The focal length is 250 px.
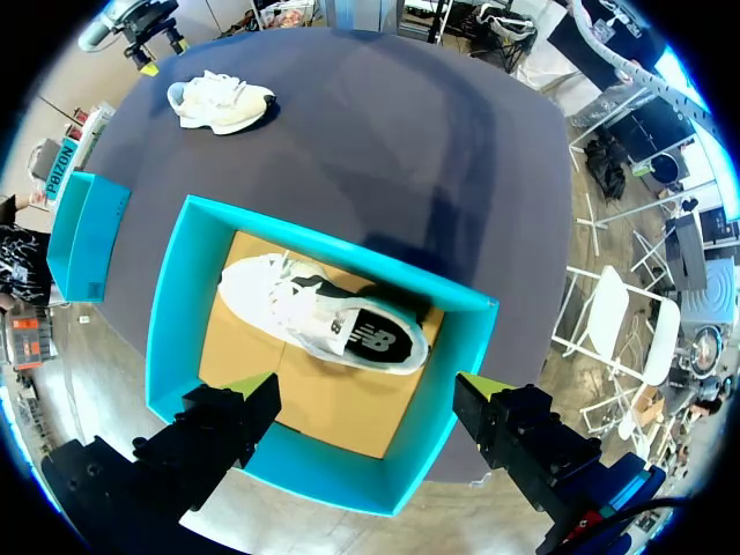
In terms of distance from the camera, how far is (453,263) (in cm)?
36.4

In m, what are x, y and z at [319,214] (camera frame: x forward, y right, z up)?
(0.365, -0.075, 0.107)

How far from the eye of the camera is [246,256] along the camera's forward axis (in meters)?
0.353

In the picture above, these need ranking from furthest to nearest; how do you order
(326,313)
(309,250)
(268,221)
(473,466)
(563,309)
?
(563,309), (473,466), (309,250), (326,313), (268,221)

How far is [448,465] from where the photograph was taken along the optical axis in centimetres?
34.0

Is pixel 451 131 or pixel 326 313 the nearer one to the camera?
pixel 326 313

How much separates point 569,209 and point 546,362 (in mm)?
1166

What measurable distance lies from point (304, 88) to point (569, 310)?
1.696 metres

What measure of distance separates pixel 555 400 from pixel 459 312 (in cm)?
155.3

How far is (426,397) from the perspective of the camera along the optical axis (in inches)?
11.75

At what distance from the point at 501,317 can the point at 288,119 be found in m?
0.527

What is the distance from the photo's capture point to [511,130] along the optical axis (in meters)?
0.385

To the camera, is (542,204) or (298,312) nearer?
(298,312)

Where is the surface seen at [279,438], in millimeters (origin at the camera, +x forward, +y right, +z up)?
(301, -136, -238)

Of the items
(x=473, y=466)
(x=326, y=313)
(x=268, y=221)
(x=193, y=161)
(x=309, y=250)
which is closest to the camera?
(x=268, y=221)

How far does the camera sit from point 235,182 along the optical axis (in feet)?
1.204

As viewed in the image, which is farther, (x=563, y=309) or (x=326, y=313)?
(x=563, y=309)

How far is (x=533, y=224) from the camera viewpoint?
0.372 metres

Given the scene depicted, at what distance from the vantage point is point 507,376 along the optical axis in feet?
1.160

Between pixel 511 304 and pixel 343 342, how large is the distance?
0.964 feet

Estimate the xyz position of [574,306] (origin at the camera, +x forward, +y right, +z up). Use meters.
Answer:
(1.148, 1.317, -0.152)

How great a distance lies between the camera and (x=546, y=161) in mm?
383

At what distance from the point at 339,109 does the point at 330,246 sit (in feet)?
1.085
